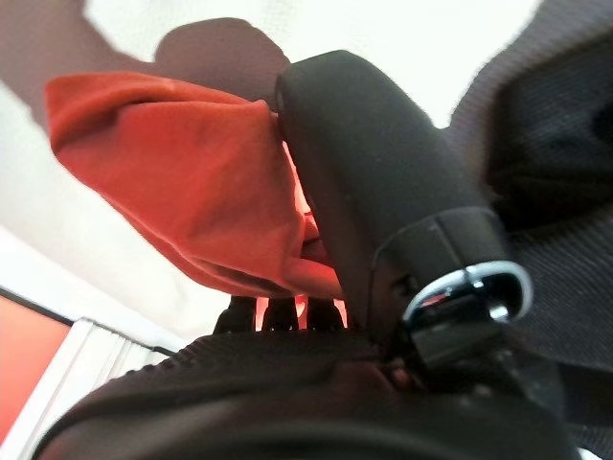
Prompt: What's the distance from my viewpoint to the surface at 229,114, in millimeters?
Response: 100 mm.

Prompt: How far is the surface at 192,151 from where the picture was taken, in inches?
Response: 4.0 in.

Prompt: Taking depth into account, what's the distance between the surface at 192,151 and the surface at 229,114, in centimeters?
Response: 1.8 cm.

